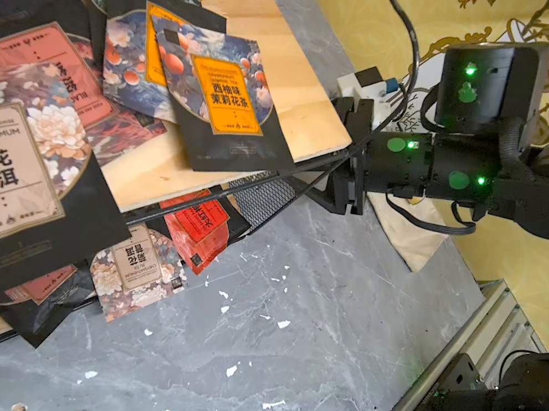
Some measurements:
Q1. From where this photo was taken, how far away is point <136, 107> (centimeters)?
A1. About 18.2cm.

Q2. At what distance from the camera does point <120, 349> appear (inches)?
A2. Estimated at 11.3in.

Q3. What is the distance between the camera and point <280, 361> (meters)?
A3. 0.373m or so.

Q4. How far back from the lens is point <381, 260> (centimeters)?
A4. It's 53.4cm away.

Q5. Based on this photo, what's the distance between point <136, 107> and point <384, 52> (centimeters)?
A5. It comes to 66.1cm.

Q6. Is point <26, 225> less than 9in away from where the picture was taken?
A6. Yes.

